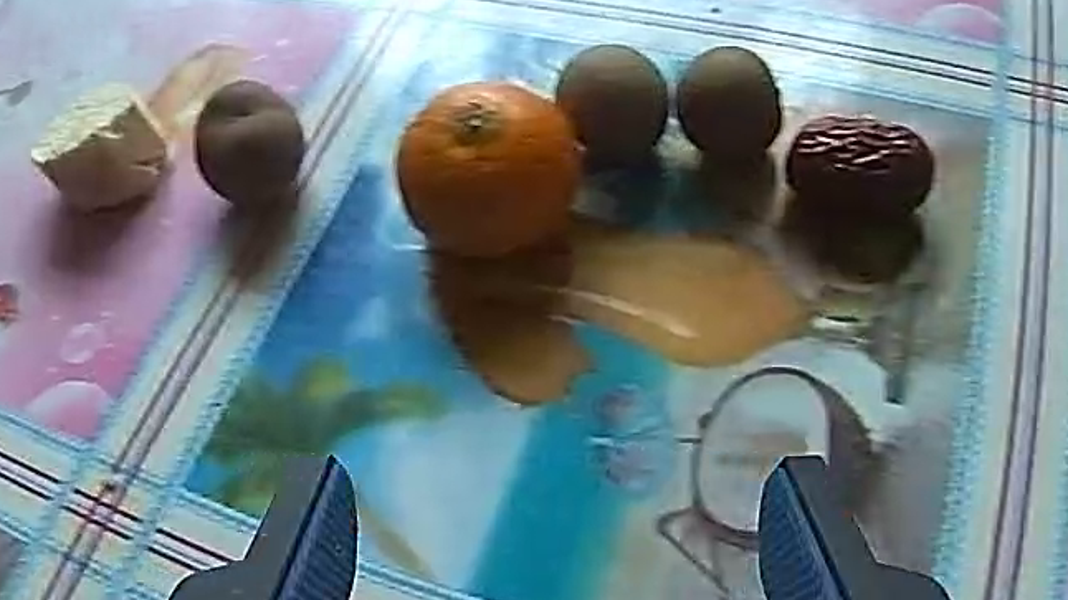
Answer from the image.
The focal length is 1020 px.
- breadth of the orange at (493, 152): 3.3 centimeters
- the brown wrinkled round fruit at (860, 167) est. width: 1.9 centimeters
